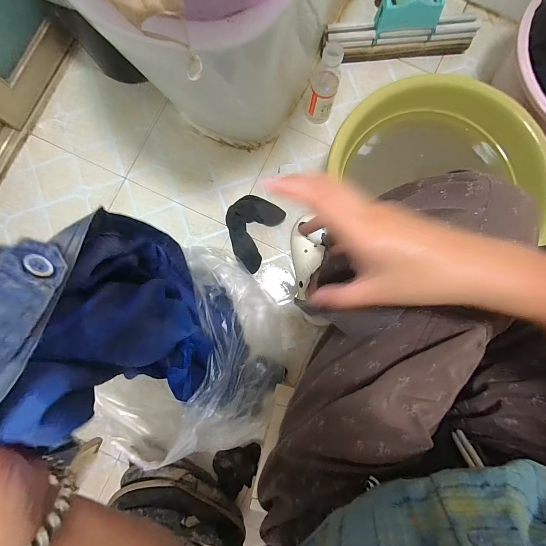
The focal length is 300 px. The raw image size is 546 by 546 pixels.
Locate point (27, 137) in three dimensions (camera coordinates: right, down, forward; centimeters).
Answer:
(-60.8, -33.5, 74.9)

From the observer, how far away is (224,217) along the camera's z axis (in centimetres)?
75.6

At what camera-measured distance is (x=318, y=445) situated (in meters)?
0.303

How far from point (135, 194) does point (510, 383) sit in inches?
31.89

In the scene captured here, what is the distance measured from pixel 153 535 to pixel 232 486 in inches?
19.76

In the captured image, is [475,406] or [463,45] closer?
[475,406]

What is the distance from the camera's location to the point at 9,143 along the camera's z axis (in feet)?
2.441

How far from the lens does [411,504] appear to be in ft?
0.783

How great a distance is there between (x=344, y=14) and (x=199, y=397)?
1.018 meters

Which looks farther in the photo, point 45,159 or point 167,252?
point 45,159

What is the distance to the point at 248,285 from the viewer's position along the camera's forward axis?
0.686 metres

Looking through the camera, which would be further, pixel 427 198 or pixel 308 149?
pixel 308 149

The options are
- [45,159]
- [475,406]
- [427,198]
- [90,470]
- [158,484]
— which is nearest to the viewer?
[427,198]

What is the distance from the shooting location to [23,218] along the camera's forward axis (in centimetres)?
75.8

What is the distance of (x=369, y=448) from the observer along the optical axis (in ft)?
0.991

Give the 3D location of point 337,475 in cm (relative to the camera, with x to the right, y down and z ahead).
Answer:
(7.0, 22.0, 33.0)

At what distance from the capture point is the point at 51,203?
75.6 cm

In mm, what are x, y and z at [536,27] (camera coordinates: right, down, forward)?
(541, -504, 621)

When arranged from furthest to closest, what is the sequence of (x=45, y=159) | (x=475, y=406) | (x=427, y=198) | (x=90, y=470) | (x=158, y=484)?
1. (x=45, y=159)
2. (x=90, y=470)
3. (x=158, y=484)
4. (x=475, y=406)
5. (x=427, y=198)

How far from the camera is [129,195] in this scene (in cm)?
75.1

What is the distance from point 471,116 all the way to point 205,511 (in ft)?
3.323

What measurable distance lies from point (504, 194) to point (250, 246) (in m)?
0.518

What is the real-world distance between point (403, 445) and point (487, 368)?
0.175m
